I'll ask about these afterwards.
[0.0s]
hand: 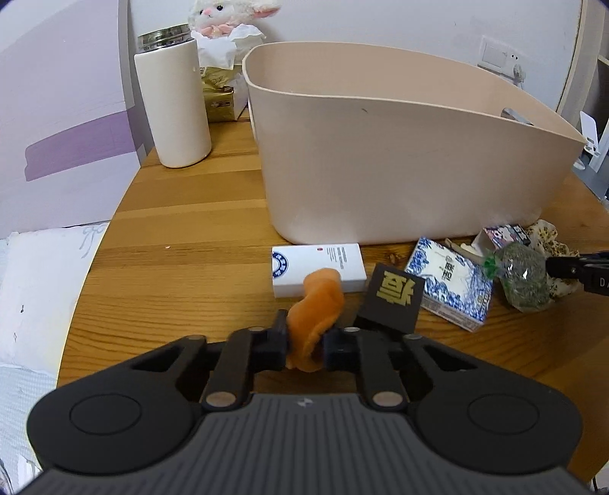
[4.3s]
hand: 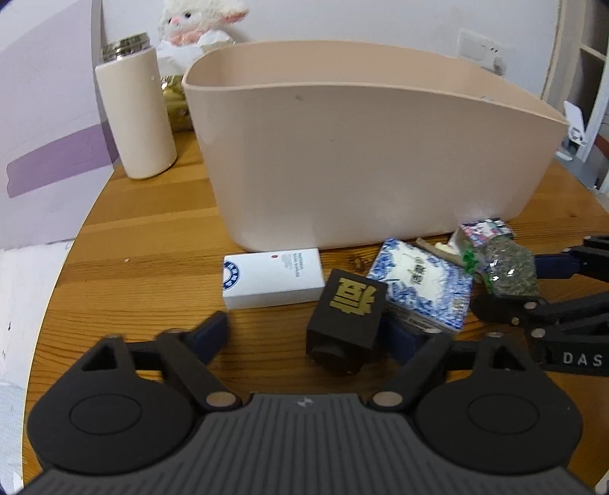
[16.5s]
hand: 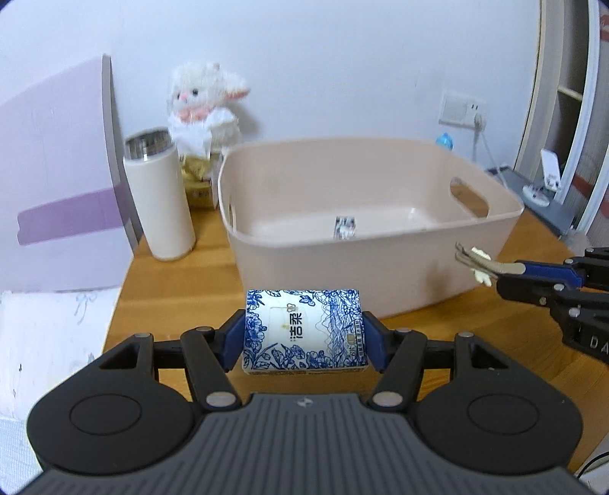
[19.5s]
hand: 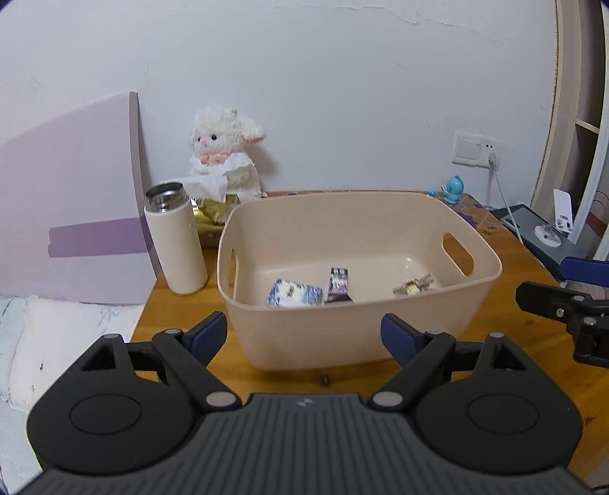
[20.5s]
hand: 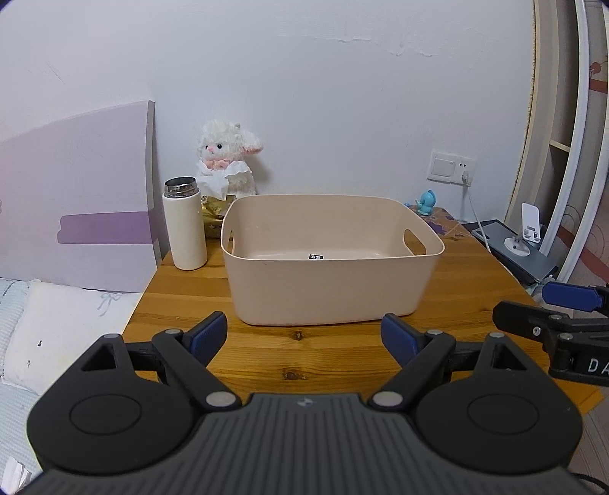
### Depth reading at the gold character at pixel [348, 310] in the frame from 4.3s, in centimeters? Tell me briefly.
The camera is 13.1 centimeters from the gold character at pixel [348, 310] in the frame from 4.3s.

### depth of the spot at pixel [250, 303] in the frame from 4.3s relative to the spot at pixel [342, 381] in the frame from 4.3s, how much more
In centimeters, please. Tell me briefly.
Around 2.5 centimeters, I think.

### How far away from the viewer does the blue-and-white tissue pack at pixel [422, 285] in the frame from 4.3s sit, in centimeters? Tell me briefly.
Depth: 15.1 centimeters.

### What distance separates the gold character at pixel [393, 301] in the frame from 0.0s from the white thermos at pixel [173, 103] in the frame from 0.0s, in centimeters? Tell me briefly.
Roughly 25.5 centimeters.

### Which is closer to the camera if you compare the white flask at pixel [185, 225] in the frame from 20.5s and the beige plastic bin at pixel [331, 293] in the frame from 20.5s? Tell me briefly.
The nearer one is the beige plastic bin.

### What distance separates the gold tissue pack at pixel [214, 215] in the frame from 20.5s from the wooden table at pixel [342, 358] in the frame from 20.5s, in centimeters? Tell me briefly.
Close to 38.1 centimeters.

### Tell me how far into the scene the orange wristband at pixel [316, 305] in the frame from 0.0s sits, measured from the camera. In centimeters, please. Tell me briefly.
12.8 centimeters, roughly.

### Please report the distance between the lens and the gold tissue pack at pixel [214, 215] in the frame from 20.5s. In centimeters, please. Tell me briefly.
Depth: 55.5 centimeters.

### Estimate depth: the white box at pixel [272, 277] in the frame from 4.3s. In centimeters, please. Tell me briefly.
16.4 centimeters from the camera.

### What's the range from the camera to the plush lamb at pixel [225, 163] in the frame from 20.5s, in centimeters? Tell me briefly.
Close to 60.9 centimeters.

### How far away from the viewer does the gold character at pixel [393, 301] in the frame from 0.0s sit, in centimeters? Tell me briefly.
Estimated at 14.5 centimeters.

